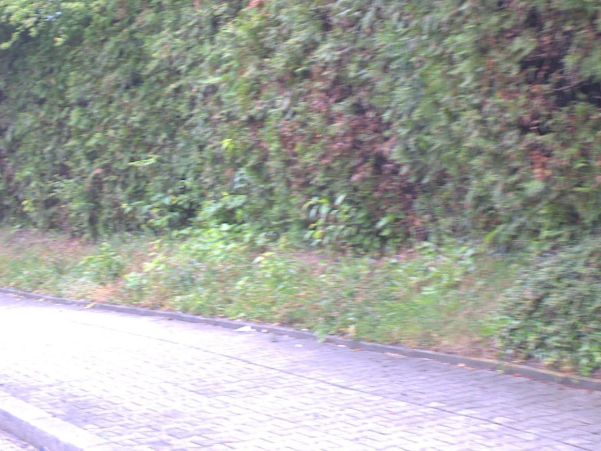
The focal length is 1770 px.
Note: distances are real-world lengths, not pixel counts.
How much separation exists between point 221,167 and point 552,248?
5801 millimetres

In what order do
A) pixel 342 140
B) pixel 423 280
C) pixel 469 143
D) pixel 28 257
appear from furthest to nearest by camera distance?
pixel 28 257
pixel 342 140
pixel 423 280
pixel 469 143

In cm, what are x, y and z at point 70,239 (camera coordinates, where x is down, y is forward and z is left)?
(16, 1951, 254)

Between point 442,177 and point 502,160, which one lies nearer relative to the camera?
point 502,160

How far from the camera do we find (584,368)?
9182mm

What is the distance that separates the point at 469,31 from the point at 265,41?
11.5 feet

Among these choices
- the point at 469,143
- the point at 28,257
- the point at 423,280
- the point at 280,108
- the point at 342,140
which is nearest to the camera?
the point at 469,143

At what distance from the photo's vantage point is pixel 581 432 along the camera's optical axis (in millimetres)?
8298

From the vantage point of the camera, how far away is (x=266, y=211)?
49.1 ft

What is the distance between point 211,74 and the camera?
15.9 m

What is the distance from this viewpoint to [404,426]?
8.72 m

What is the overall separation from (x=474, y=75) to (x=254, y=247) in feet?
15.9

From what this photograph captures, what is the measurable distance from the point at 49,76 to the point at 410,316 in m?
9.20

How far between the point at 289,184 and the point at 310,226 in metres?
0.55

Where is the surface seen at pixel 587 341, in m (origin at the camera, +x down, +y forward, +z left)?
(0.59, 9.16, -1.47)

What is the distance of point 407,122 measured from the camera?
39.5 ft

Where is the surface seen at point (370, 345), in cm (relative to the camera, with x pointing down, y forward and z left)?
(76, 1132, -45)

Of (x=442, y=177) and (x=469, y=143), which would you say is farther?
(x=442, y=177)

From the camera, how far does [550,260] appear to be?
10.1 meters

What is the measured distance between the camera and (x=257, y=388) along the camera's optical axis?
1023 centimetres

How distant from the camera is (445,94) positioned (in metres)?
11.3

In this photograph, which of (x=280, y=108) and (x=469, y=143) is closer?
(x=469, y=143)

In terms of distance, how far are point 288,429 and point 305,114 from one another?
5.08m
